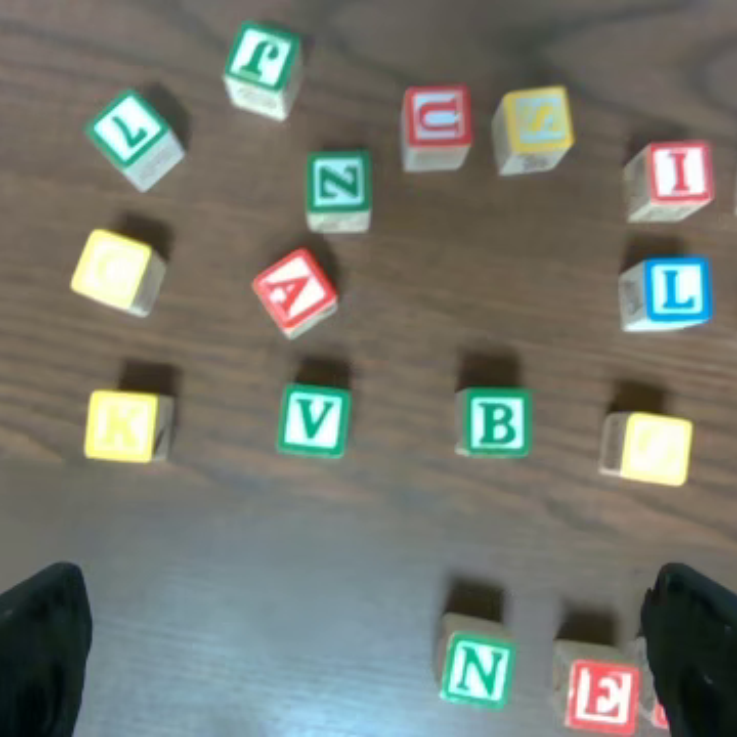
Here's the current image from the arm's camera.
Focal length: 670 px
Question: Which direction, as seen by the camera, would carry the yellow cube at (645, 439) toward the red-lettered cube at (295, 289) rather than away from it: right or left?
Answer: Left

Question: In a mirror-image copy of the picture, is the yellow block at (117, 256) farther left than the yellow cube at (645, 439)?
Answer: No

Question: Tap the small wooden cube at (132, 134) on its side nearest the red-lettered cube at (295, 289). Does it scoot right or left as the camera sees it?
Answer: Left

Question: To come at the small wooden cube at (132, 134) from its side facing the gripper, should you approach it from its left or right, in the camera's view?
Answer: Right

